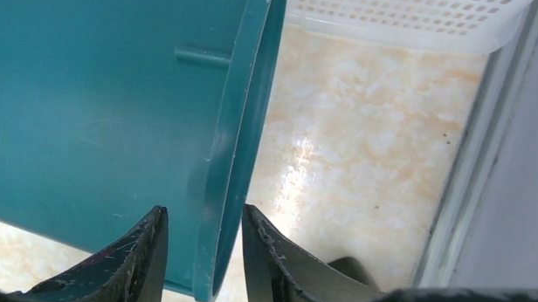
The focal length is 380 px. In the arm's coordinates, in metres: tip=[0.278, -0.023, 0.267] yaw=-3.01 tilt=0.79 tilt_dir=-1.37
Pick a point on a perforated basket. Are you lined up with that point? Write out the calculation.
Perforated basket: pixel (437, 0)
Spot straight below the gripper: (206, 209)
Gap right in the image ≈ 0.179 m
Gap up in the image ≈ 0.142 m
Image right, in the arm's axes = (cos(yaw), sin(yaw)) = (cos(-3.01), sin(-3.01)) = (-0.991, -0.131)
Image up, in the arm's axes = (-sin(yaw), cos(yaw)) = (0.131, -0.991)
Move = gap right * image right + gap up * image up = 0.179 * (-0.991, -0.131) + 0.142 * (0.131, -0.991) = (-0.159, -0.164) m
New position = tip + move = (0.278, -0.023) + (-0.159, -0.164) = (0.119, -0.187) m
Length of the move = sqrt((-0.159)^2 + (-0.164)^2) = 0.228 m
Lined up (within 0.02 m)? 0.228 >= 0.02, so no
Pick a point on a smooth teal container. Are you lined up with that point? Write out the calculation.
Smooth teal container: pixel (58, 70)
Spot straight below the gripper: (206, 209)
Gap right in the image ≈ -0.068 m
Gap up in the image ≈ 0.058 m
Image right, in the arm's axes = (cos(yaw), sin(yaw)) = (cos(-3.01), sin(-3.01)) = (-0.991, -0.131)
Image up, in the arm's axes = (-sin(yaw), cos(yaw)) = (0.131, -0.991)
Move = gap right * image right + gap up * image up = -0.068 * (-0.991, -0.131) + 0.058 * (0.131, -0.991) = (0.075, -0.049) m
New position = tip + move = (0.278, -0.023) + (0.075, -0.049) = (0.353, -0.072) m
Length of the move = sqrt(0.075^2 + (-0.049)^2) = 0.090 m
Lined up (within 0.02 m)? 0.090 >= 0.02, so no
